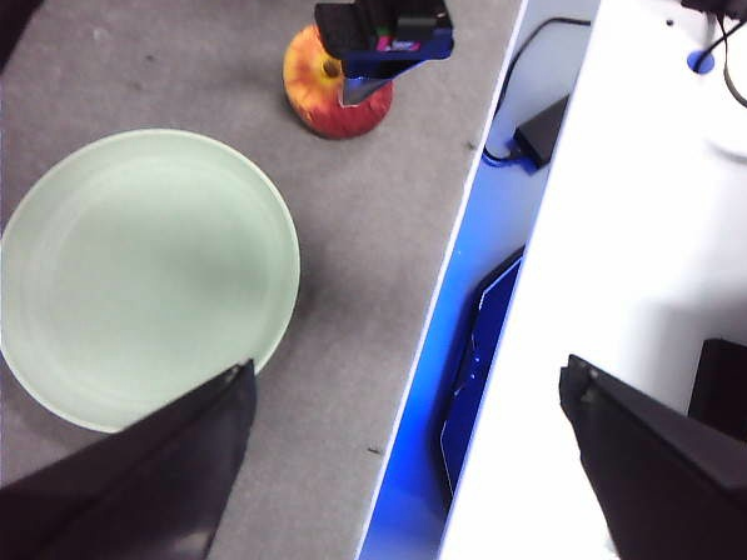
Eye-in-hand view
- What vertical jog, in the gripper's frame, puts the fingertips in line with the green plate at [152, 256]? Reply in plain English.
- Go 62 millimetres down.
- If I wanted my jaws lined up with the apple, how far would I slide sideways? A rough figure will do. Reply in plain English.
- Just about 59 millimetres to the left.
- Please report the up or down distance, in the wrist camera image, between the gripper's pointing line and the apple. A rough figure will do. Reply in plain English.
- 58 millimetres up in the tool frame.
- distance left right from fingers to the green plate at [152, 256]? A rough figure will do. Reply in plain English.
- Approximately 175 millimetres to the left.
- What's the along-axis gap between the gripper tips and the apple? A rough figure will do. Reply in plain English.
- I'd say 256 millimetres.
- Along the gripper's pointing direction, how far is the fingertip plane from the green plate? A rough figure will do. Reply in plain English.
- It's 249 millimetres.
